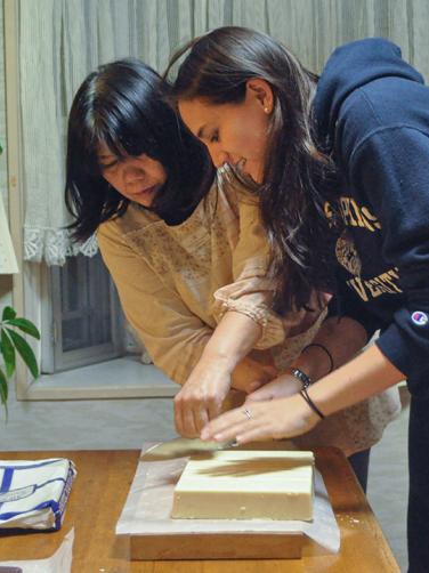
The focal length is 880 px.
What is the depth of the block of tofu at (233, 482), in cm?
114.5
